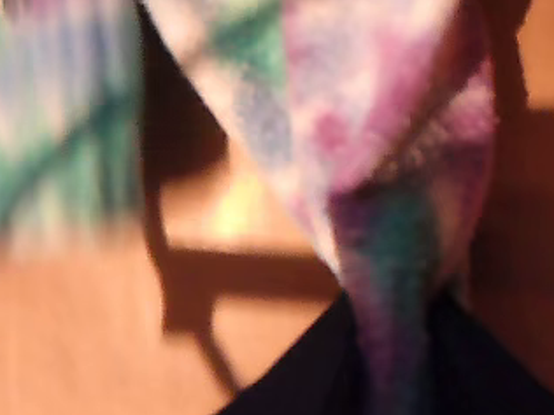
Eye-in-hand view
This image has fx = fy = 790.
- From where this photo was taken, how far away is point (362, 377) (cm)?
= 10.7
- closer to camera: point (383, 233) or point (46, 195)?
= point (383, 233)
- Would you say point (332, 137) lies more than 25 cm from where the camera is? (Y/N)
= N
- Estimate the distance from the camera to point (153, 51). Measure in cm.
= 14.1
- Checking: how far is point (153, 51) from point (362, 377) (cm)?
= 6.9
- What depth does the camera see point (460, 41) at (cm)?
= 10.8
- Depth of point (263, 221) from the viewer (cm)?
= 14.3
